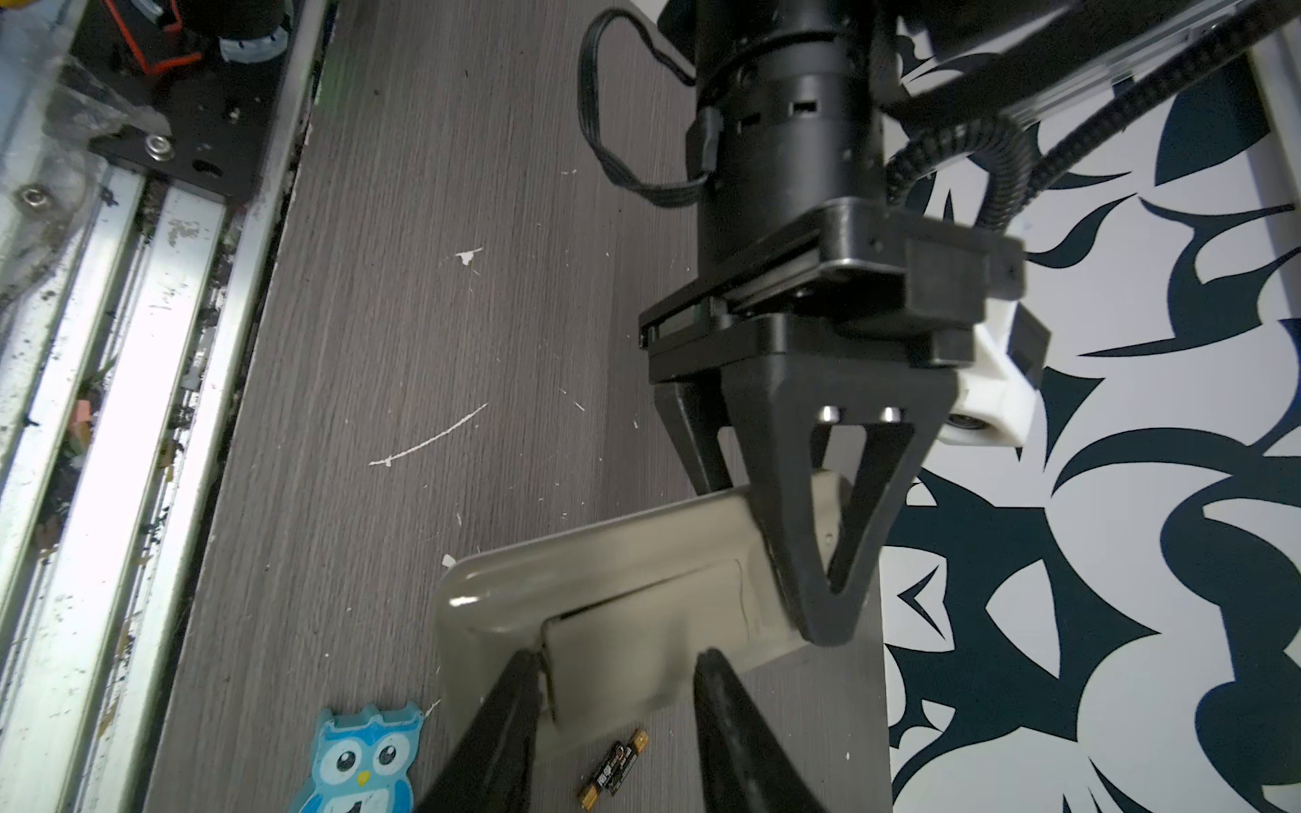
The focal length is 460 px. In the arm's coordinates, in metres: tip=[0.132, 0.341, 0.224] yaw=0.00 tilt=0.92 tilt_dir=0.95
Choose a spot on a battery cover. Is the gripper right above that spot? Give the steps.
Battery cover: at (654, 605)
Where the gripper would land: (578, 657)
Error right in the image ≈ 0.018 m
Error up in the image ≈ 0.010 m
Image right, in the arm's axes = (cos(yaw), sin(yaw)) = (cos(0.00), sin(0.00)) = (1.000, 0.000)
Image up, in the arm's axes = (-sin(yaw), cos(yaw)) = (0.000, 1.000)
Move = error right · image right + error up · image up = 0.018 · (1.000, 0.000) + 0.010 · (0.000, 1.000) = (0.018, 0.010) m
New position = tip + move = (0.132, 0.341) + (0.018, 0.010) = (0.150, 0.351) m
Distance to move = √(0.018² + 0.010²) = 0.021 m
Lined up (within 0.02 m)? 0.021 ≥ 0.02, so no
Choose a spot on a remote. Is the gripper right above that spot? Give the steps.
Remote: at (634, 556)
Where the gripper would land: (578, 657)
Error right in the image ≈ 0.013 m
Error up in the image ≈ 0.021 m
Image right, in the arm's axes = (cos(yaw), sin(yaw)) = (cos(0.00), sin(0.00)) = (1.000, 0.000)
Image up, in the arm's axes = (-sin(yaw), cos(yaw)) = (0.000, 1.000)
Move = error right · image right + error up · image up = 0.013 · (1.000, 0.000) + 0.021 · (0.000, 1.000) = (0.013, 0.021) m
New position = tip + move = (0.132, 0.341) + (0.013, 0.021) = (0.145, 0.362) m
Distance to move = √(0.013² + 0.021²) = 0.025 m
Lined up (within 0.02 m)? 0.025 ≥ 0.02, so no
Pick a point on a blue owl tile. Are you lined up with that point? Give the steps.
Blue owl tile: at (363, 761)
Where the gripper would land: (578, 657)
Error right in the image ≈ -0.007 m
Error up in the image ≈ -0.077 m
Image right, in the arm's axes = (cos(yaw), sin(yaw)) = (cos(0.00), sin(0.00)) = (1.000, 0.000)
Image up, in the arm's axes = (-sin(yaw), cos(yaw)) = (0.000, 1.000)
Move = error right · image right + error up · image up = -0.007 · (1.000, 0.000) + (-0.077) · (0.000, 1.000) = (-0.007, -0.077) m
New position = tip + move = (0.132, 0.341) + (-0.007, -0.077) = (0.125, 0.264) m
Distance to move = √((-0.007)² + (-0.077)²) = 0.077 m
Lined up (within 0.02 m)? 0.077 ≥ 0.02, so no
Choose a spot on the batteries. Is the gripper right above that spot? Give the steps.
Batteries: at (614, 767)
Where the gripper would land: (578, 657)
Error right in the image ≈ 0.157 m
Error up in the image ≈ -0.126 m
Image right, in the arm's axes = (cos(yaw), sin(yaw)) = (cos(0.00), sin(0.00)) = (1.000, 0.000)
Image up, in the arm's axes = (-sin(yaw), cos(yaw)) = (0.000, 1.000)
Move = error right · image right + error up · image up = 0.157 · (1.000, 0.000) + (-0.126) · (0.000, 1.000) = (0.157, -0.126) m
New position = tip + move = (0.132, 0.341) + (0.157, -0.126) = (0.289, 0.215) m
Distance to move = √(0.157² + (-0.126)²) = 0.201 m
Lined up (within 0.02 m)? 0.201 ≥ 0.02, so no
